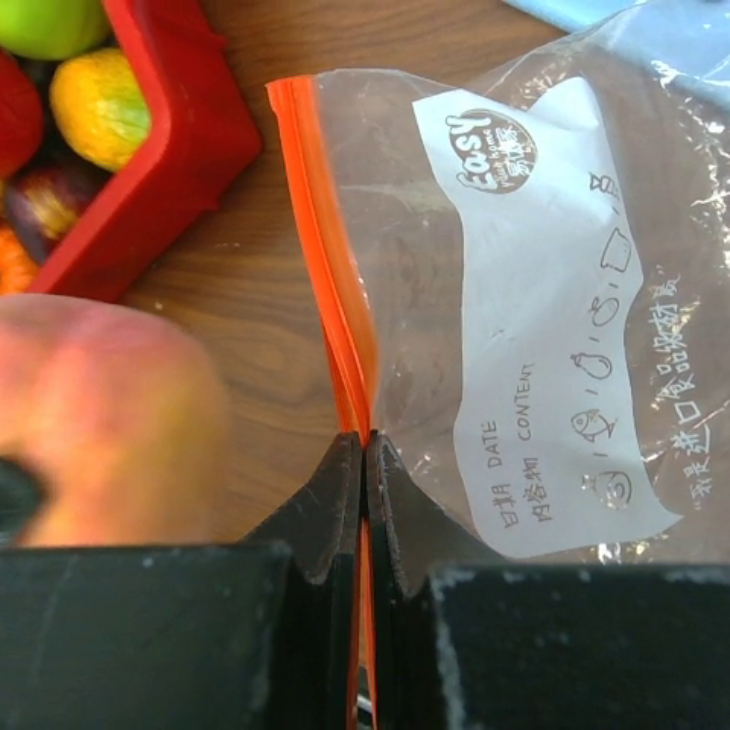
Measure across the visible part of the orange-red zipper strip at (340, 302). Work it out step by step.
True size ≈ 9.2 cm
Opposite edges: (292, 78), (369, 436)
Size in pixels = √((369 − 292)² + (436 − 78)²) = 366 px
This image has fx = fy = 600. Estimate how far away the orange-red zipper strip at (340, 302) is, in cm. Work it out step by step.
Distance from the camera = focal length × true size / size in pixels = 600 × 9.2 / 366 = 15.1 cm
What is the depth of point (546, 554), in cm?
23.8
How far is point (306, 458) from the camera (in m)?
0.343
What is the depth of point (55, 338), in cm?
12.9
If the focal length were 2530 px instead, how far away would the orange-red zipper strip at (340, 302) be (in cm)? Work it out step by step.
Distance from the camera = focal length × true size / size in pixels = 2530 × 9.2 / 366 = 63.6 cm
